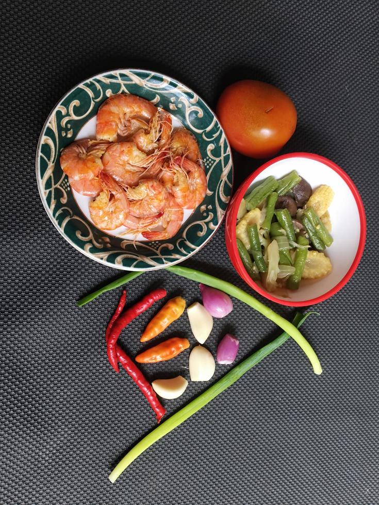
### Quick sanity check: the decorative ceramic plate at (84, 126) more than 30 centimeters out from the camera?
yep

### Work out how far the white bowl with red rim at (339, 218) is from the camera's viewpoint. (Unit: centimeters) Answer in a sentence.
The white bowl with red rim at (339, 218) is at a depth of 53.6 centimeters.

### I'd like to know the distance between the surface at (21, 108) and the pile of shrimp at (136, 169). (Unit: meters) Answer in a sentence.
The Euclidean distance from the surface at (21, 108) to the pile of shrimp at (136, 169) measures 0.118 meters.

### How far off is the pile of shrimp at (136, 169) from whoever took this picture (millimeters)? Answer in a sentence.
From the viewpoint of this photo, the pile of shrimp at (136, 169) is 534 millimeters away.

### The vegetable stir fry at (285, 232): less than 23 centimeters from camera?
nope

